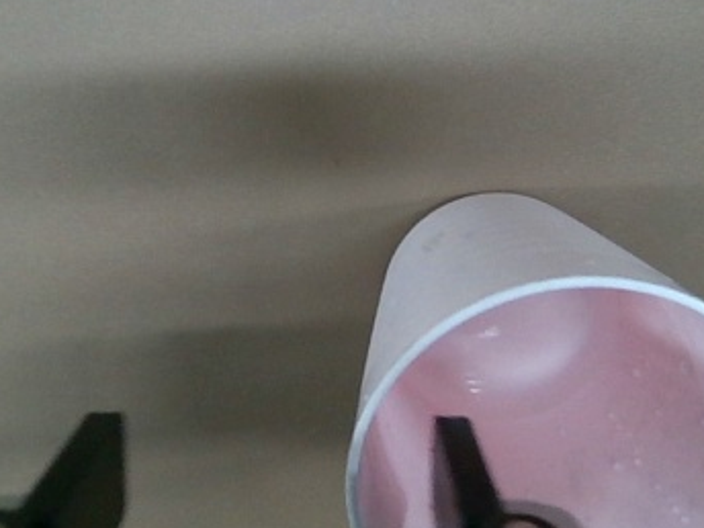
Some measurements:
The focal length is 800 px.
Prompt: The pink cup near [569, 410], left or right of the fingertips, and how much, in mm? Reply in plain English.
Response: Measured sideways from the fingers, the position of the pink cup near [569, 410] is 71 mm right.

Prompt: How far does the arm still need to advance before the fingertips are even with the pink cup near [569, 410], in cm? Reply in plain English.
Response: Along the gripper's pointing direction, the pink cup near [569, 410] lies ahead of the fingertips by 3 cm.

